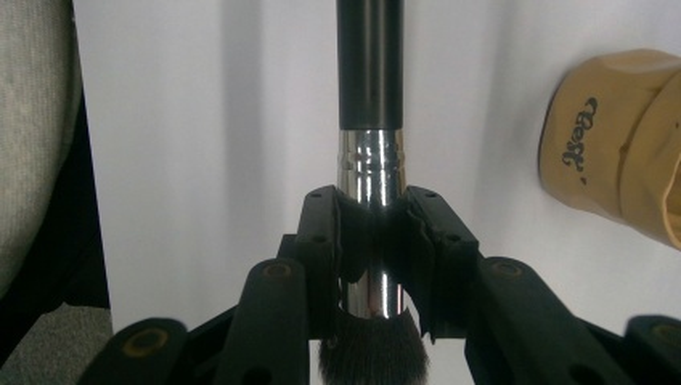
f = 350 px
farther from viewpoint the spot at [623, 190] vs the spot at [410, 291]: the spot at [623, 190]
the spot at [636, 199] z-depth: 0.139 m
point-to-point distance the spot at [636, 199]–the spot at [604, 145]: 0.027 m
nearer to lens (the spot at [604, 145] / the spot at [585, 286]): the spot at [604, 145]
deeper object, the spot at [57, 223] vs the spot at [211, 315]: the spot at [57, 223]
